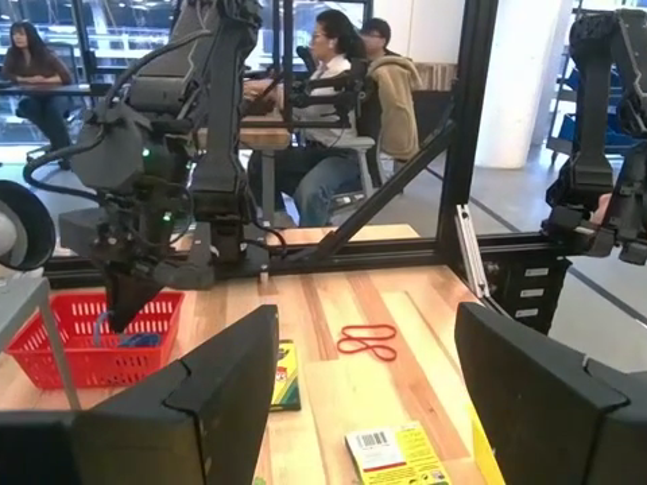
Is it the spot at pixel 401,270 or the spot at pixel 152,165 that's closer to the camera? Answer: the spot at pixel 152,165
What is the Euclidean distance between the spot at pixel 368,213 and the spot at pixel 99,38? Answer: 148.0 inches
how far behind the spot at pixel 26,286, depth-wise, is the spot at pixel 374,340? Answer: 7.8 inches
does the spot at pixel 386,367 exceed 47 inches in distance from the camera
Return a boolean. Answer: false
